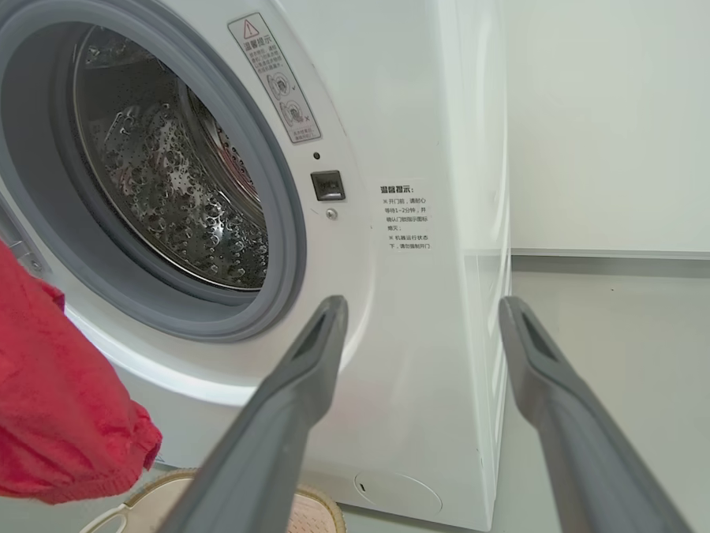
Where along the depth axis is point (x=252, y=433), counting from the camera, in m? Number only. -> 0.070
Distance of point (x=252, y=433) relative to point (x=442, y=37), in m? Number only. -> 0.225
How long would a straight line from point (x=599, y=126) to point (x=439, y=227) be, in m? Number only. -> 0.721
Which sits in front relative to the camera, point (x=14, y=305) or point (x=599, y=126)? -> point (x=14, y=305)
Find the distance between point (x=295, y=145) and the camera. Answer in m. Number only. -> 0.295
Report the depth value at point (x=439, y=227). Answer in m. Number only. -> 0.263
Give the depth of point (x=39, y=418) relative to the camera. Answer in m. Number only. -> 0.232
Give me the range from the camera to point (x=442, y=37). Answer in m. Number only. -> 0.218
